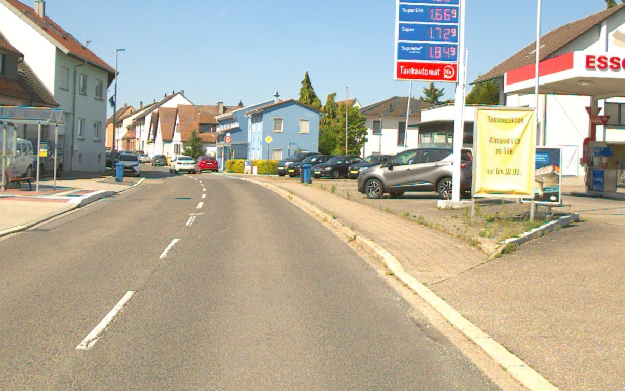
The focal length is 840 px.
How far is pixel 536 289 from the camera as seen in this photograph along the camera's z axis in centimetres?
953

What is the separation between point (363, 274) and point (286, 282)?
4.31 feet

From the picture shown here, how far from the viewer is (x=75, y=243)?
14.1 metres

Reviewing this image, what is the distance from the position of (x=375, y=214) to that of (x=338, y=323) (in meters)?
12.0

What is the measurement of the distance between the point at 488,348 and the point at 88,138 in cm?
5350

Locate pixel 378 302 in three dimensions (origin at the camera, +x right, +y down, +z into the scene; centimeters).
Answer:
(69, 107, 893)

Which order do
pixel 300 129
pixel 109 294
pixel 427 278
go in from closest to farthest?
1. pixel 109 294
2. pixel 427 278
3. pixel 300 129

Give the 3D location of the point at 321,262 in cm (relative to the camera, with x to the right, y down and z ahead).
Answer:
(12, 92, 1208)

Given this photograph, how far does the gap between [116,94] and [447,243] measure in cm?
4834

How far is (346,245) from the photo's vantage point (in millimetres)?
14397

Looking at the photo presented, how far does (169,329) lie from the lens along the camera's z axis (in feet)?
24.1

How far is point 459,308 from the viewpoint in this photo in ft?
27.8

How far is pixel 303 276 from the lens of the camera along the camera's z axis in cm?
1084

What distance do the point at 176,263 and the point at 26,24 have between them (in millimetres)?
41741

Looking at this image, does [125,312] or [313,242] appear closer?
[125,312]

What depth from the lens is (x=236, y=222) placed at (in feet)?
62.2

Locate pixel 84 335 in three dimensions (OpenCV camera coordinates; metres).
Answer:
(-1.91, 1.11, 7.00)

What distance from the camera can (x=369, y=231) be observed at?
15667mm

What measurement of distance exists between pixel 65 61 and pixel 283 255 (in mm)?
42105

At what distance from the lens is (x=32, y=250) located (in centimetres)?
1310

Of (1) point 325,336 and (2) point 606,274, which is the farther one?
(2) point 606,274

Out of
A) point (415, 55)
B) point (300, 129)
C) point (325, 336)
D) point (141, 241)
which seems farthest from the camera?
point (300, 129)

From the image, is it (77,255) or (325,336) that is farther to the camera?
(77,255)
